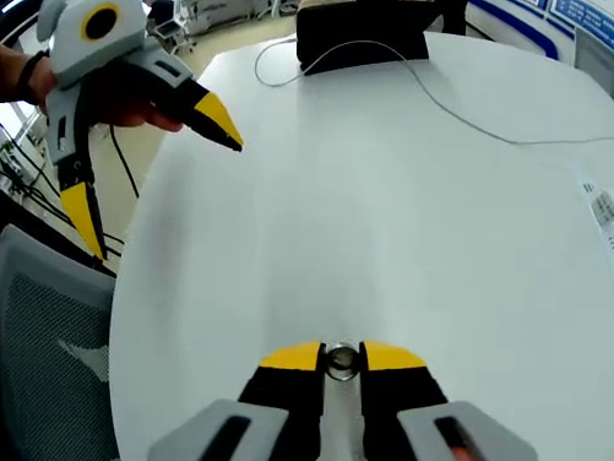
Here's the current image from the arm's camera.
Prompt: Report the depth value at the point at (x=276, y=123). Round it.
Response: 0.30 m

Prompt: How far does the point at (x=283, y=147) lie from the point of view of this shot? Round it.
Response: 0.28 m

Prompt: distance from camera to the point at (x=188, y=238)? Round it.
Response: 0.24 m

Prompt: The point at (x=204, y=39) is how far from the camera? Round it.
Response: 2.91 m

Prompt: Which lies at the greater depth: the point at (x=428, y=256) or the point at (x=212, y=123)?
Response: the point at (x=428, y=256)

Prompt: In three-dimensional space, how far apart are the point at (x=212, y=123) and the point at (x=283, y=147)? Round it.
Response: 0.13 m

